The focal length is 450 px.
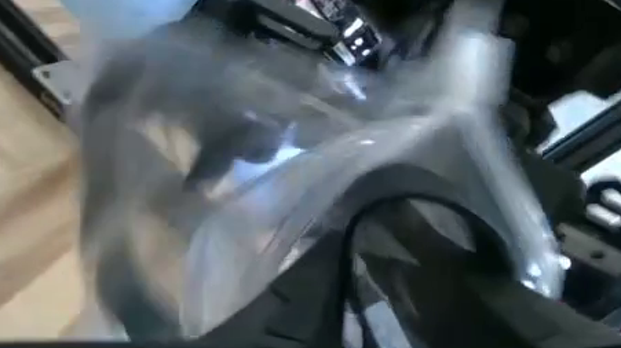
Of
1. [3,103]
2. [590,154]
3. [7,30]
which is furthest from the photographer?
[7,30]

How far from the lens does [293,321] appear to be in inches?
2.51

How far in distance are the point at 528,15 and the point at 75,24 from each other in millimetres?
679

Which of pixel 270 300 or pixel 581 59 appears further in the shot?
pixel 581 59

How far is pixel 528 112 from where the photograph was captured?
15.5 cm

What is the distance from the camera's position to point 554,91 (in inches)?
5.76

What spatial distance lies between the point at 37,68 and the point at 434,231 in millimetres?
552

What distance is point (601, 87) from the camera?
139mm

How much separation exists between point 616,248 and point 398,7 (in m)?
0.161

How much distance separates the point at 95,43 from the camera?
0.668 metres

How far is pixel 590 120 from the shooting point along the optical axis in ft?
1.258

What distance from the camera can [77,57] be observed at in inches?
24.05

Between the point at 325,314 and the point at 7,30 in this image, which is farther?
the point at 7,30

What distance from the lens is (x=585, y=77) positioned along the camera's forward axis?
13.9 centimetres

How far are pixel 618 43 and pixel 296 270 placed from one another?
117 millimetres

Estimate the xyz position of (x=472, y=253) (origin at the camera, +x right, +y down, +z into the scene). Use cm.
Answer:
(3.3, 1.6, 8.8)

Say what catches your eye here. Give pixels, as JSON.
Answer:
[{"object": "bag", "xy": [303, 147]}]

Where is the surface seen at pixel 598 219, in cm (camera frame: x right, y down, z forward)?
(11.6, 1.8, 17.0)
